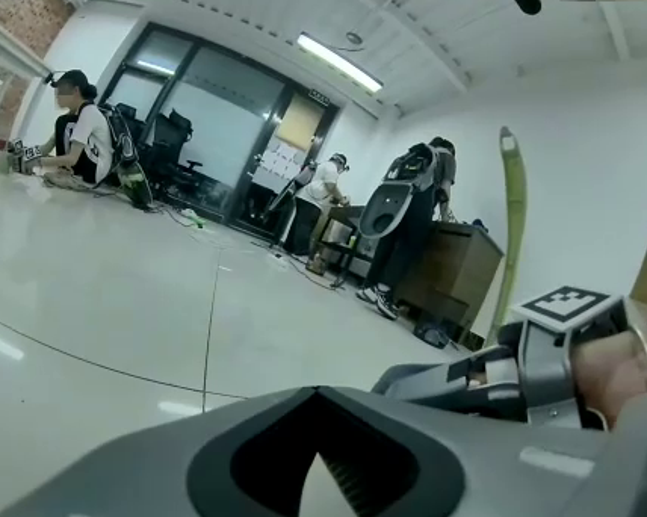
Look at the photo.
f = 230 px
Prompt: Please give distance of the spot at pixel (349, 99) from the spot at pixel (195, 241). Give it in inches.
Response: Roughly 137.2 in in a straight line.

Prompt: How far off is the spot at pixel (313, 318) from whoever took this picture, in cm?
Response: Close to 69.1 cm.

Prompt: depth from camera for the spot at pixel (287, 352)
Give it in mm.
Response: The camera is 402 mm from the spot at pixel (287, 352).

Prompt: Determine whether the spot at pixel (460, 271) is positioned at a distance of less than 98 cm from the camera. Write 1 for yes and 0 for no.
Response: 0

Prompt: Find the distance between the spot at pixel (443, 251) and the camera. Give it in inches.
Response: Maybe 56.5 in.

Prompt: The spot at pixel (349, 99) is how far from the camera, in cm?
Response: Depth: 329.7 cm.

